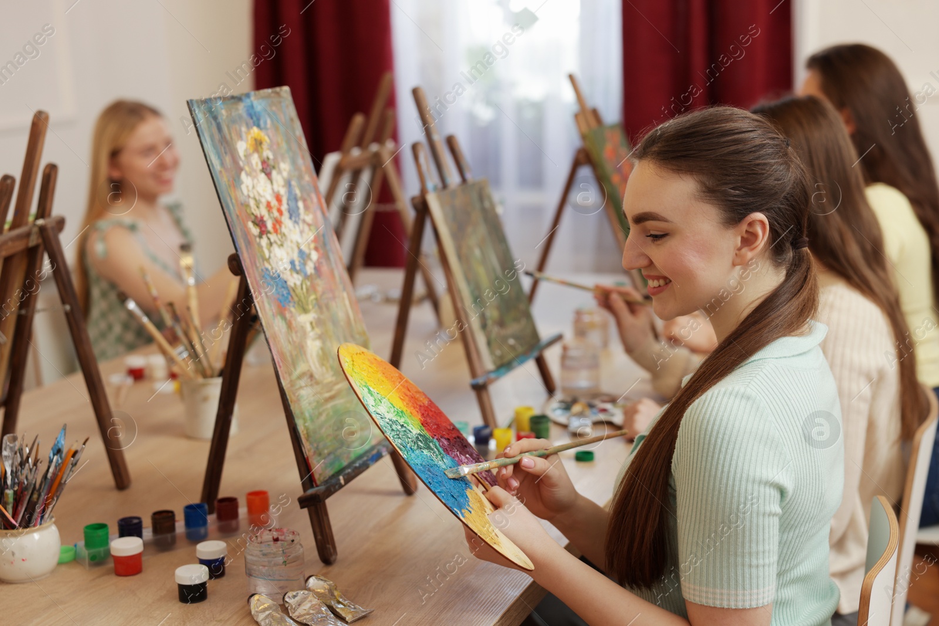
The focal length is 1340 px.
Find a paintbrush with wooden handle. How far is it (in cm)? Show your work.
Location: (519, 458)
Edges: (447, 475), (627, 432)
Span in the image = sqrt((627 - 447)^2 + (475 - 432)^2) = 185 px
True span ≈ 20.9 cm
Distance from the camera = focal length * true span / span in the image = 1340 * 20.9 / 185 = 151.4 cm
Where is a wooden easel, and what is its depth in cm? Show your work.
Location: (445, 262)
Edges: (414, 87), (493, 425)
Span in the image = sqrt((493 - 414)^2 + (425 - 87)^2) = 347 px
True span ≈ 57.8 cm
Distance from the camera = focal length * true span / span in the image = 1340 * 57.8 / 347 = 223.2 cm
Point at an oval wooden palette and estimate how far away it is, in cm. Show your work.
Location: (425, 441)
Edges: (347, 344), (530, 571)
Span in the image = sqrt((530 - 347)^2 + (571 - 344)^2) = 292 px
True span ≈ 32.8 cm
Distance from the camera = focal length * true span / span in the image = 1340 * 32.8 / 292 = 150.5 cm
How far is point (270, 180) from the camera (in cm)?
182.8
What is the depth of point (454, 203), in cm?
226.5
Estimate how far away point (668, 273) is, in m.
1.488
